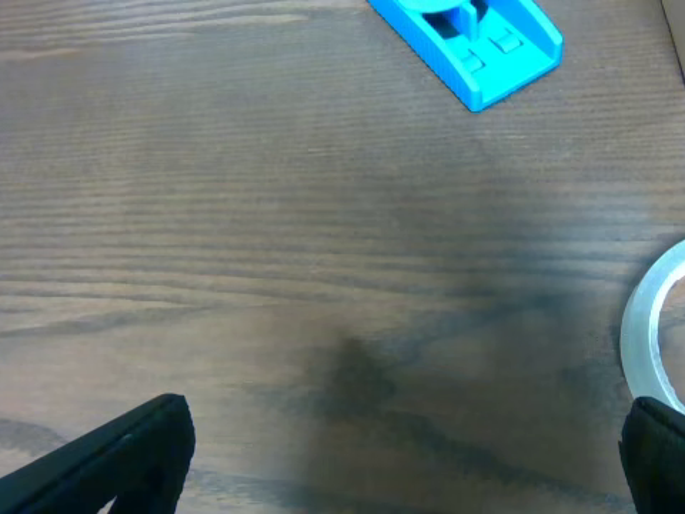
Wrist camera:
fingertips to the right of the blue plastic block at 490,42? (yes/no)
no
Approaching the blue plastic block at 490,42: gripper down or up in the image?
up
